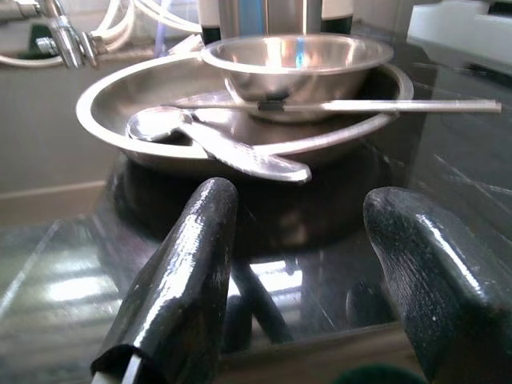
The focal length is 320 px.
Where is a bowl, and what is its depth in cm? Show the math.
Pixel: (306, 79)
Edge pixels: (222, 70), (375, 66)
Span in pixels = sqrt((375 - 222)**2 + (70 - 66)**2) = 153 px
Physical span ~ 9.1 cm
Distance from the camera = focal length * physical span / span in pixels = 320 * 9.1 / 153 = 19.0 cm
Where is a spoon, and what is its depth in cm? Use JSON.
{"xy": [152, 124], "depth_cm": 19.5}
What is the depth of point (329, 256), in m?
0.124
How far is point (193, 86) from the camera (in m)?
0.264
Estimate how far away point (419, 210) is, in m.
0.073
